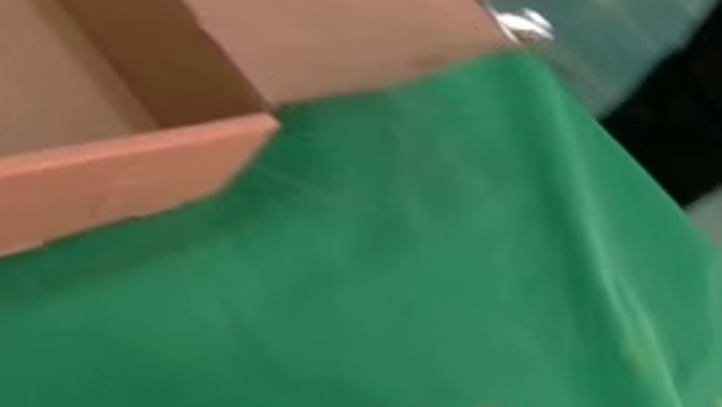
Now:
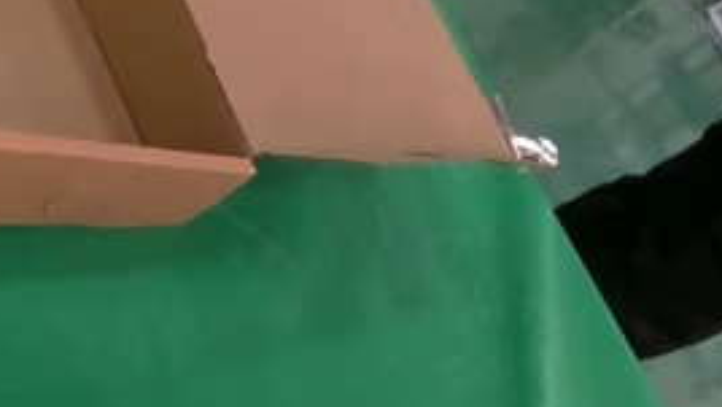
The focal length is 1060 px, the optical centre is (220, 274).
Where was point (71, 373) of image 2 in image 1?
[161, 356]
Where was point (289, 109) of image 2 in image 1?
[292, 54]
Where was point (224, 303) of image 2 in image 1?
[279, 253]
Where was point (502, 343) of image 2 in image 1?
[544, 220]
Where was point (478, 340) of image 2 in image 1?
[520, 224]
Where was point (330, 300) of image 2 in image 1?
[373, 224]
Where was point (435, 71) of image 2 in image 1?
out of view
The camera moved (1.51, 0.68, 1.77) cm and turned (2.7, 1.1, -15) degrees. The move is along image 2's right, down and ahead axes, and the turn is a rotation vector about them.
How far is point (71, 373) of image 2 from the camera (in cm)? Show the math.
Match in image 1: (161, 356)
Lens distortion: small
With the camera's turn undone = (161, 356) rotated by (-2.7, -1.1, 15) degrees = (115, 385)
Parallax in x = 115 - 71 = 44 px
Pixels from centre = 115 - 220 = -105 px
Depth = (focal length * move right - pixels from centre * move ahead) / parallax = (1060 * 1.51 - (-105) * 1.77) / 44 = (1600.6 - (-185.85)) / 44 = 1786.45 / 44 = 40.6 cm
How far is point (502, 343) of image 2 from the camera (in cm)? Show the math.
Match in image 1: (544, 220)
Lens distortion: small
With the camera's turn undone = (544, 220) rotated by (-2.7, -1.1, 15) degrees = (519, 352)
Parallax in x = 519 - 502 = 17 px
Pixels from centre = 519 - 220 = 299 px
Depth = (focal length * move right - pixels from centre * move ahead) / parallax = (1060 * 1.51 - 299 * 1.77) / 17 = (1600.6 - 529.23) / 17 = 1071.37 / 17 = 63.0 cm
